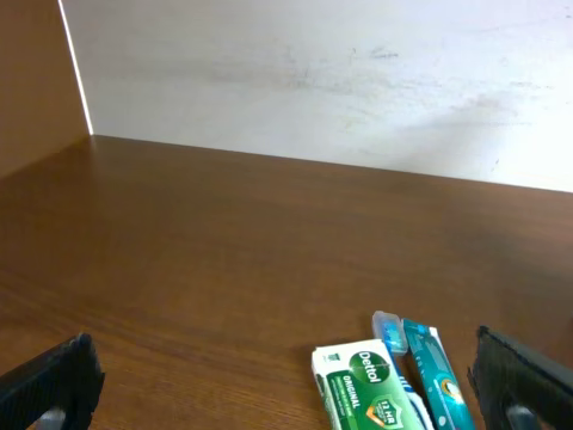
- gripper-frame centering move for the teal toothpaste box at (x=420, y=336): right: 10.3 centimeters, down: 14.8 centimeters
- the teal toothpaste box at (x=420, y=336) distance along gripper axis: 16.2 centimeters
